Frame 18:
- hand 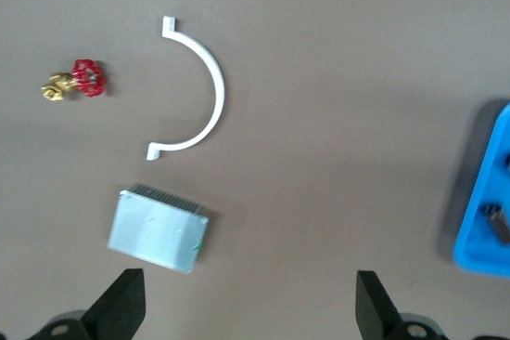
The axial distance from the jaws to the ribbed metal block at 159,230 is 357 mm.
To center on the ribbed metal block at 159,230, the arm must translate left.
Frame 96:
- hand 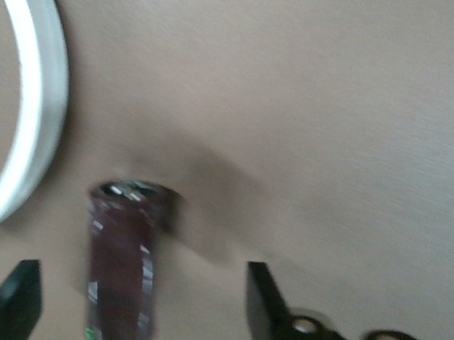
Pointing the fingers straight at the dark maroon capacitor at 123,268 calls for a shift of 7 mm to the left and 12 mm up.
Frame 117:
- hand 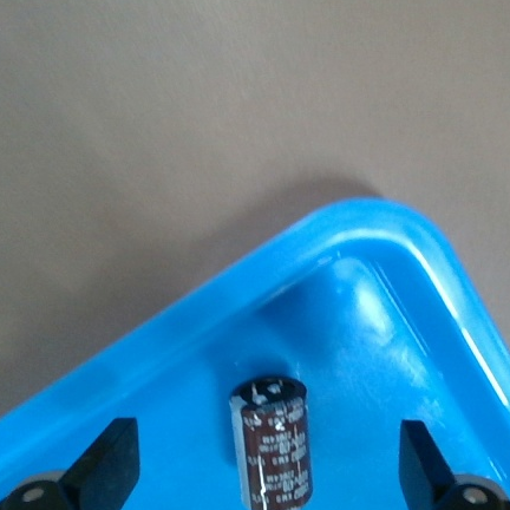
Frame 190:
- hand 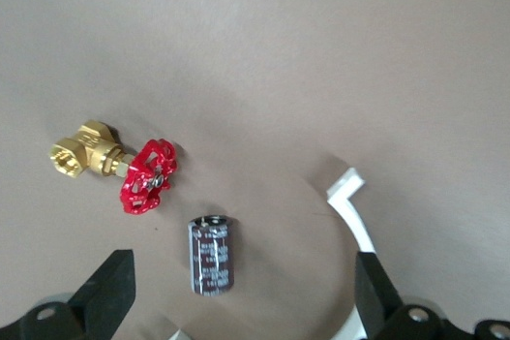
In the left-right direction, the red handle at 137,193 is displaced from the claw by 69 mm to the left.
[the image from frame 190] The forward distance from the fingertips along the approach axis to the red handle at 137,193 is 64 mm.
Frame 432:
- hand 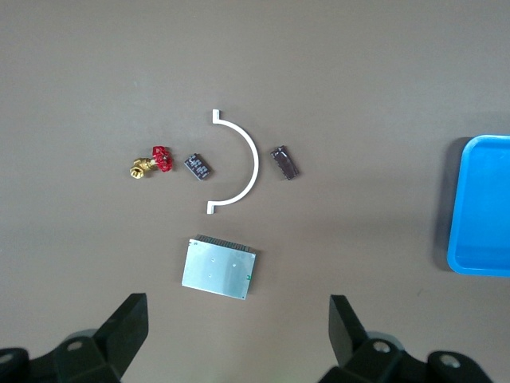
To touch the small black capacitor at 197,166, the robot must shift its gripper 102 mm to the left, 77 mm up and 424 mm forward.
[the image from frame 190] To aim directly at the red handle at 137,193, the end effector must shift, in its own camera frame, up.
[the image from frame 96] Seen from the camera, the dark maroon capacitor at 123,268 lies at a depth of 157 mm.
